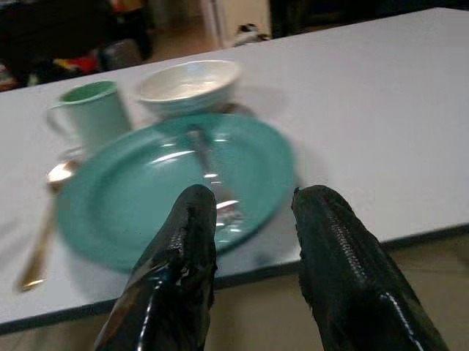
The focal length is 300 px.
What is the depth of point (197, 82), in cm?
46.3
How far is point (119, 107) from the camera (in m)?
0.39
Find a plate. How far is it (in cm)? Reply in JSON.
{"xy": [116, 202], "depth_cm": 29.4}
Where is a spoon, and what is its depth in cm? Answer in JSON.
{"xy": [62, 172], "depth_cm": 35.7}
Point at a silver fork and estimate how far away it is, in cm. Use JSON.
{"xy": [229, 213], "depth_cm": 25.4}
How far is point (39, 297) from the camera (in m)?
0.23
